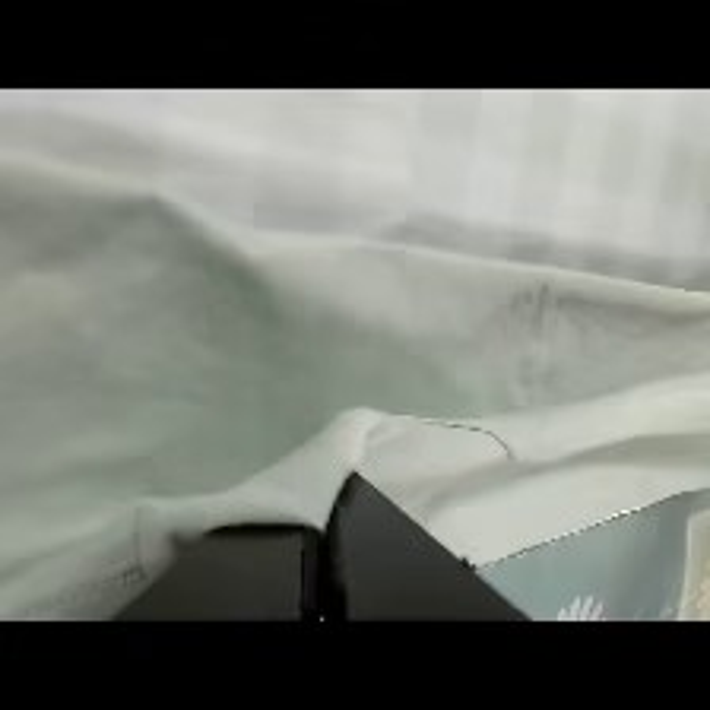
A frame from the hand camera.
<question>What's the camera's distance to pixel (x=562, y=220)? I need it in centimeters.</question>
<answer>From the viewpoint of this photo, pixel (x=562, y=220) is 39.3 centimeters away.</answer>
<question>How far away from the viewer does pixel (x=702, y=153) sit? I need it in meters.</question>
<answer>In this image, the depth of pixel (x=702, y=153) is roughly 0.481 meters.</answer>
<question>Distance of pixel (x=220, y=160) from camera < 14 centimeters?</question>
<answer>No.</answer>
